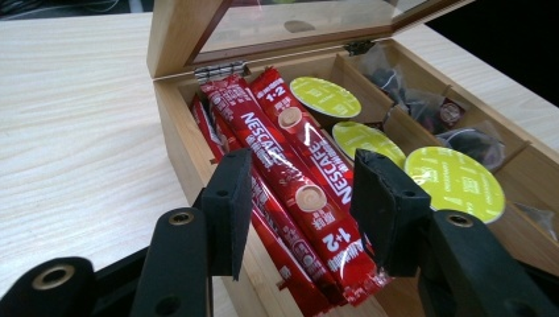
Let me check the distance from the surface at <413, 252> to the red coffee sticks near <290, 178>. Answer in centimeters. Answer: 7.7
How far does the red coffee sticks near <290, 178> lie from the point of view of this shot in centimeters? Answer: 14.5
How far is the surface at <303, 305> from me, looking through this camera in centimeters? Answer: 12.3
